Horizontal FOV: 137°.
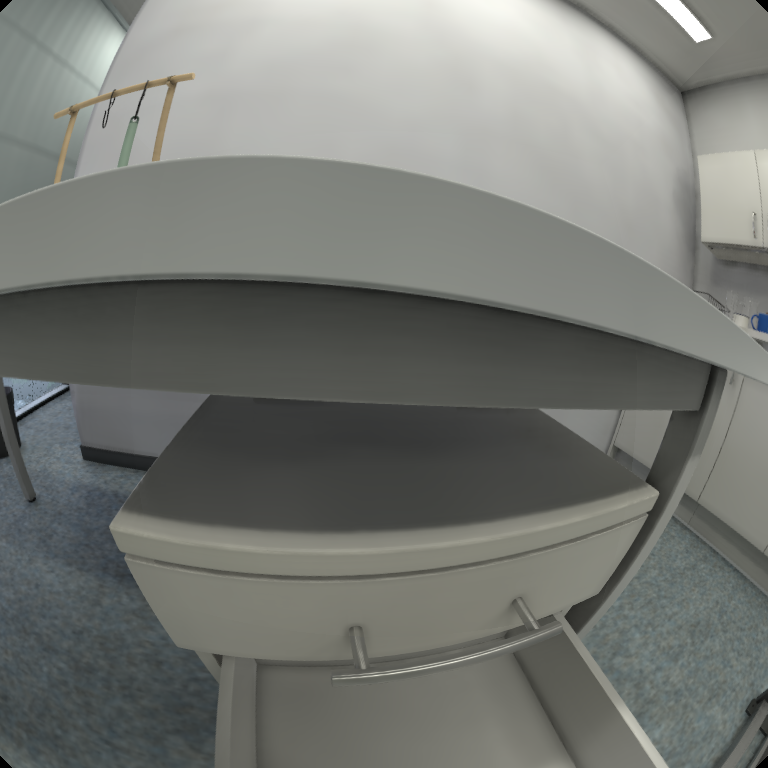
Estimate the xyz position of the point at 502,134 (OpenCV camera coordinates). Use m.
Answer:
(0.435, -0.916, 0.877)

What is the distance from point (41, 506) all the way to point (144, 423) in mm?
554

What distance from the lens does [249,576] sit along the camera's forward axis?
0.144 meters

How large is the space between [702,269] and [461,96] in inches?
68.80

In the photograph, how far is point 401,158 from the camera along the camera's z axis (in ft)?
2.827

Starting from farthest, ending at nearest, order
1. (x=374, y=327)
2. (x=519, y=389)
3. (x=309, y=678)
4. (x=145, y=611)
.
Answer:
(x=145, y=611) > (x=309, y=678) > (x=519, y=389) > (x=374, y=327)

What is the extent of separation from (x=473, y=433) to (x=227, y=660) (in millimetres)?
323

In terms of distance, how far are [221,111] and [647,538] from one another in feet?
4.600

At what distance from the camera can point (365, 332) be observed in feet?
0.389

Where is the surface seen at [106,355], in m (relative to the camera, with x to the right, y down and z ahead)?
(-0.115, -0.012, 0.099)

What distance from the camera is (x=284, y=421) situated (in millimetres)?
285

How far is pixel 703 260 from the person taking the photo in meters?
1.167

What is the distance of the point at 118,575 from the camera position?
0.541 meters

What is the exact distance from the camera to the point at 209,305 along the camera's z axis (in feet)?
0.340

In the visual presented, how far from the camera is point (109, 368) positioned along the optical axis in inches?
3.95

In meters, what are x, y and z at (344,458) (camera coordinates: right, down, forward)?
(-0.030, 0.056, 0.237)

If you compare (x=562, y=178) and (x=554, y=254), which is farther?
(x=562, y=178)

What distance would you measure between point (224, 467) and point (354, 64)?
1258 millimetres

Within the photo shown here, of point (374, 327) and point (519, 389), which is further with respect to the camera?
point (519, 389)

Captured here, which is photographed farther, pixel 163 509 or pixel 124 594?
pixel 124 594

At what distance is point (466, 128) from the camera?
0.854 m

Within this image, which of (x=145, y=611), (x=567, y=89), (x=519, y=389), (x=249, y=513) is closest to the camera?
(x=519, y=389)

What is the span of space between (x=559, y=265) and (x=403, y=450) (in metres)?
0.216
